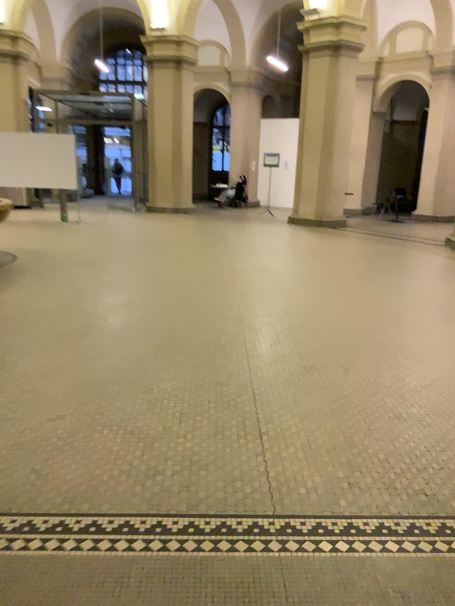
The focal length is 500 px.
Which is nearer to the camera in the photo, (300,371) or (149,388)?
(149,388)

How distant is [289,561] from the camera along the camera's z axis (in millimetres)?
1790

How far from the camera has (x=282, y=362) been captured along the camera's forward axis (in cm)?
361

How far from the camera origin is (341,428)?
8.88ft

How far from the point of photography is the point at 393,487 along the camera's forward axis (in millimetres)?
2197

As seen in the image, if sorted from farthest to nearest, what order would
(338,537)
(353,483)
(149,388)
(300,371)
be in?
(300,371), (149,388), (353,483), (338,537)

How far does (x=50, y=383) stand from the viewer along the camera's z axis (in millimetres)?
3145

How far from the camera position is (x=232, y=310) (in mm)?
4770

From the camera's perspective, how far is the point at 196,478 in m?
2.24

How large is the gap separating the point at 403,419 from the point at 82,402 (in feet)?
5.98

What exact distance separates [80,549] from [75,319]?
2770 millimetres

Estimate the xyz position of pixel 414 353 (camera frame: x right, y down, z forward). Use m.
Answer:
(1.45, 0.44, 3.89)

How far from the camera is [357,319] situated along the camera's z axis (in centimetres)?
462

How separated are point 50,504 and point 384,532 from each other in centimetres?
131

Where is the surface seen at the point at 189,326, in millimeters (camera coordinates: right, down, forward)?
(-314, 258, 4285)

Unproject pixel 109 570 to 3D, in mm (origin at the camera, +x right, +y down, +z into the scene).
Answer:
(-401, 935, 1719)

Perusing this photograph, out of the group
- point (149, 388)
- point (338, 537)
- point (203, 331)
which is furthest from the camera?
point (203, 331)

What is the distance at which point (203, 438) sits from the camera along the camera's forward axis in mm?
2578

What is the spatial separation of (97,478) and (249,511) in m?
0.68

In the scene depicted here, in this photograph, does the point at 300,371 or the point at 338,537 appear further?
the point at 300,371

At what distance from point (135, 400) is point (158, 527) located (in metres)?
1.12

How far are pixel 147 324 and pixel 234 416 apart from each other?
67.7 inches
